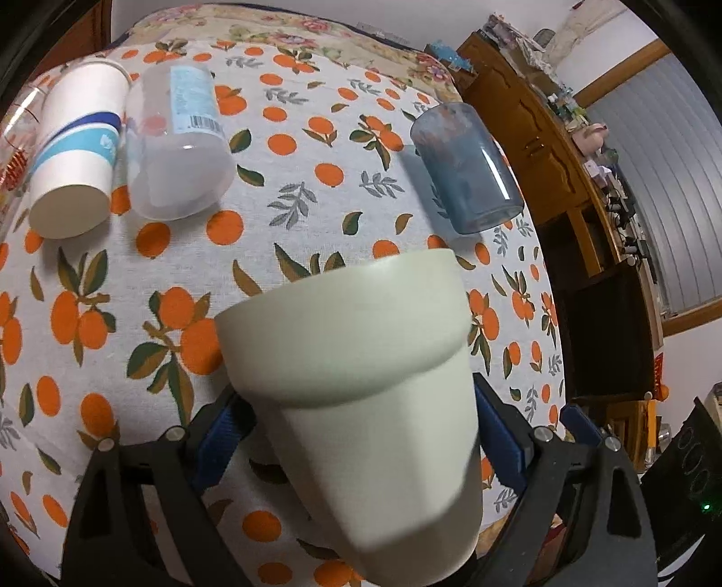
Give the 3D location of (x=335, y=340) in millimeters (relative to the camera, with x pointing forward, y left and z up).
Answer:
(63, 5, -9)

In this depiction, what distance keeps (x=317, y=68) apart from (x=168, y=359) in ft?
0.917

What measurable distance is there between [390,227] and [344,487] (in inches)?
6.25

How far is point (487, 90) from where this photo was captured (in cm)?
122.1

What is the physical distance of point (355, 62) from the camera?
0.688m

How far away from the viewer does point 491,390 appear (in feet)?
0.314

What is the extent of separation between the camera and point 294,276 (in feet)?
0.477

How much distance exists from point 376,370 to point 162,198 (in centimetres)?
12.0

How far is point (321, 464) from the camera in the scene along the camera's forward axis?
7.0 cm

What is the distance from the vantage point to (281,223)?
0.150 meters

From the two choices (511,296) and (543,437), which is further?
(511,296)

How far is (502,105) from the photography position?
1.160 metres

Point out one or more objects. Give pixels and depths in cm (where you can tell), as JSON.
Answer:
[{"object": "white paper cup", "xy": [76, 153]}, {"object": "wooden cabinet", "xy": [541, 149], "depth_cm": 102.0}, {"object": "blue tumbler", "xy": [465, 166], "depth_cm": 17.3}, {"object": "glass", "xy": [14, 149]}, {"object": "pale green cup", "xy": [361, 384], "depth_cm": 6.4}, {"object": "clear plastic cup", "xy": [176, 144]}]

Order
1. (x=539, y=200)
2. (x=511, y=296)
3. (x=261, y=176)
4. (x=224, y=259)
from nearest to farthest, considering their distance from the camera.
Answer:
(x=224, y=259) → (x=261, y=176) → (x=511, y=296) → (x=539, y=200)

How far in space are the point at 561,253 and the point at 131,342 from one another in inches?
58.15

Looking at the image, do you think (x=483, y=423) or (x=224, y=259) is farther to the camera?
(x=224, y=259)

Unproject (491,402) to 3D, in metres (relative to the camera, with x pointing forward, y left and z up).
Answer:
(0.088, -0.048, -0.037)

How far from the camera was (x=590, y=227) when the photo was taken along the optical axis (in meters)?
0.894
